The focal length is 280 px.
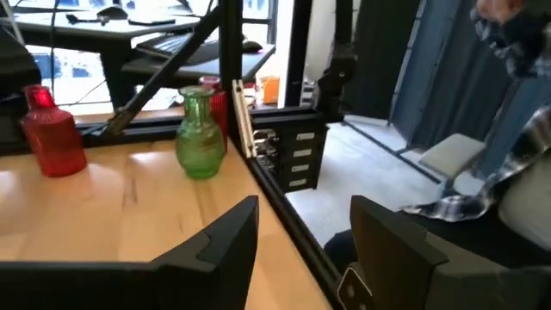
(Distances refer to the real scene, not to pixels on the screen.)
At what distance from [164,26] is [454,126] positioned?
2110mm

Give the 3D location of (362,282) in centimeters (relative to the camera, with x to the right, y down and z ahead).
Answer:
(6.9, 10.2, 22.7)

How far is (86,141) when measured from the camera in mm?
480

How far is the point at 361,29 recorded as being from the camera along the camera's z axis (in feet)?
8.01

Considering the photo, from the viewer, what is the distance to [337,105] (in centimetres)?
65.4

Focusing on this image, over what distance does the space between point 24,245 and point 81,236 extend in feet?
0.17

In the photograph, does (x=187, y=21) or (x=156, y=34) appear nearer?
(x=156, y=34)

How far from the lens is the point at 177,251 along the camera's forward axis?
63 mm

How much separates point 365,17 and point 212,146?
97.05 inches

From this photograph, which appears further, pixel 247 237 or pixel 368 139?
pixel 368 139

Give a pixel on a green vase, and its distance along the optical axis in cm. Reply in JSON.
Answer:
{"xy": [200, 133], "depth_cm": 40.1}

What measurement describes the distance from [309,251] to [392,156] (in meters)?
2.16

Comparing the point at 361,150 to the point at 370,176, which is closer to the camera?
the point at 370,176

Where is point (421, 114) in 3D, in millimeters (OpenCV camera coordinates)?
(1211, -361, 2343)

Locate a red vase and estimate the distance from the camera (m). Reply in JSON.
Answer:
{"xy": [52, 133], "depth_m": 0.382}

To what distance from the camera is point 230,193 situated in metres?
0.41

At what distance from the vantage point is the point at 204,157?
1.343 ft

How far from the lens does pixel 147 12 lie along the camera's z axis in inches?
40.61

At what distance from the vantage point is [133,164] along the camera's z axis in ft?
1.48
